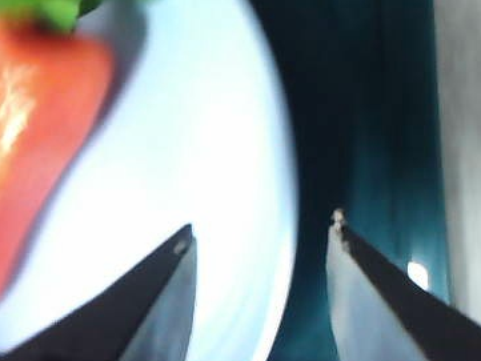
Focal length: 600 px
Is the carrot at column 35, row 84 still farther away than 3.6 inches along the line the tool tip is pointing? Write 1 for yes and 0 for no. 0
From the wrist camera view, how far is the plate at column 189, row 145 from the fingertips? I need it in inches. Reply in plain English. The plate is 2.8 inches away.
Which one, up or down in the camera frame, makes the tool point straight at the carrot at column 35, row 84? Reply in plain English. Up.
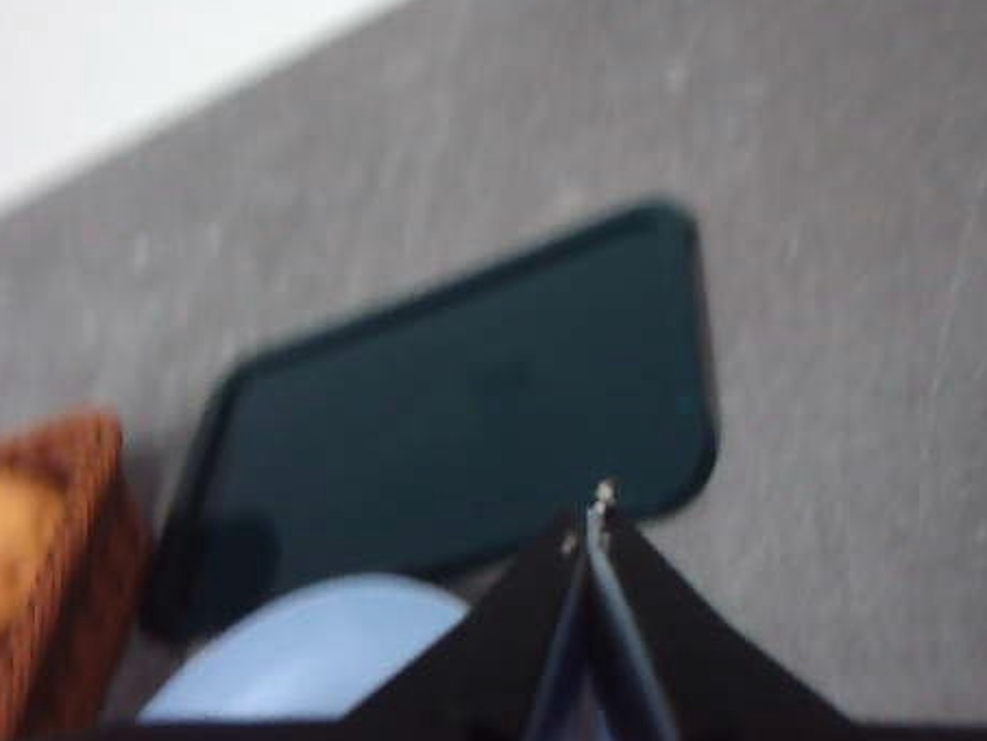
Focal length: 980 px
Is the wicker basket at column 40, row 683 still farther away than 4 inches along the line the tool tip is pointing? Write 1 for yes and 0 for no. 1
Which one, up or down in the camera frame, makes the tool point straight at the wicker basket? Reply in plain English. Down.
